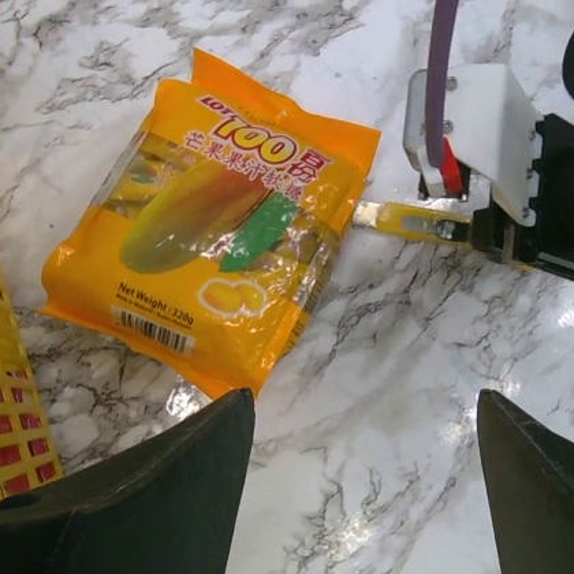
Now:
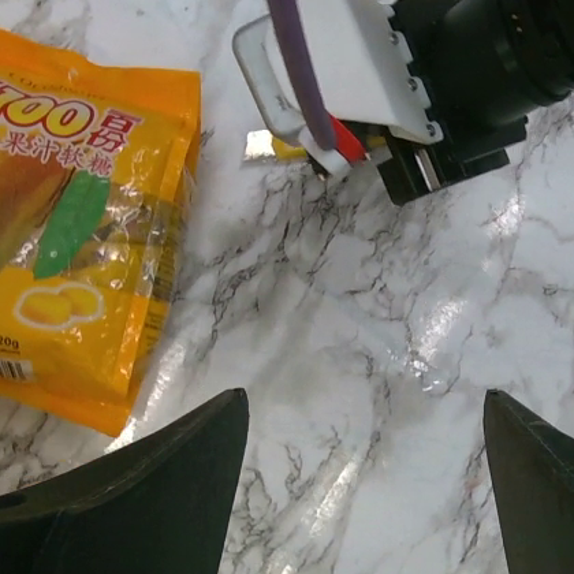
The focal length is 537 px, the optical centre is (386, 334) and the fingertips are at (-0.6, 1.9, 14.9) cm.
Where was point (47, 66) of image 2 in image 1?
[264, 104]
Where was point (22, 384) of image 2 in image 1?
[177, 356]
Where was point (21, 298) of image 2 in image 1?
[205, 284]
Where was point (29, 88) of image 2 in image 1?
[251, 120]
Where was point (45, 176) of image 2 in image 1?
[249, 191]
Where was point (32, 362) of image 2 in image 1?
[195, 339]
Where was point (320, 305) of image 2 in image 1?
[429, 349]
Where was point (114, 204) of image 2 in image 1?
[294, 224]
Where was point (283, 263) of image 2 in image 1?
[406, 305]
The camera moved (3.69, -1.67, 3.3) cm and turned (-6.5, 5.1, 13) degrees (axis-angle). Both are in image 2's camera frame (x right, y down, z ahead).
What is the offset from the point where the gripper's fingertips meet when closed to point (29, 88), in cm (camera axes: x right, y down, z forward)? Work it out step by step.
In image 1: (251, 120)
Lens distortion: small
With the camera's turn undone = (251, 120) rotated by (6.5, -5.1, -13) degrees = (134, 83)
Disparity in x = 134 - 29 = 105 px
Pixels from centre = 134 - 386 = -252 px
Depth = (focal length * move right - pixels from centre * move ahead) / disparity = (537 * 3.69 - (-252) * 3.3) / 105 = (1981.53 - (-831.6)) / 105 = 2813.13 / 105 = 26.8 cm
Right of the camera ~ -18.1 cm
Down from the camera ~ -12.5 cm
From the fingertips = (right, down, depth) - fingertips = (-18.1, -12.5, 26.8) - (-0.6, 1.9, 14.9) = (-17.5, -14.4, 11.9) cm
Between the fingers? no
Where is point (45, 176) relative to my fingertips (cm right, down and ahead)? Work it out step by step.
In image 1: (249, 191)
Lens distortion: small
With the camera's turn undone = (249, 191) rotated by (6.5, -5.1, -13) degrees = (153, 161)
Disparity in x = 153 - 45 = 108 px
Pixels from centre = 153 - 386 = -233 px
Depth = (focal length * move right - pixels from centre * move ahead) / disparity = (537 * 3.69 - (-233) * 3.3) / 108 = (1981.53 - (-768.9)) / 108 = 2750.43 / 108 = 25.5 cm
Right of the camera ~ -16.4 cm
Down from the camera ~ -7.6 cm
From the fingertips = (right, down, depth) - fingertips = (-16.4, -7.6, 25.5) - (-0.6, 1.9, 14.9) = (-15.8, -9.5, 10.6) cm
Between the fingers? no
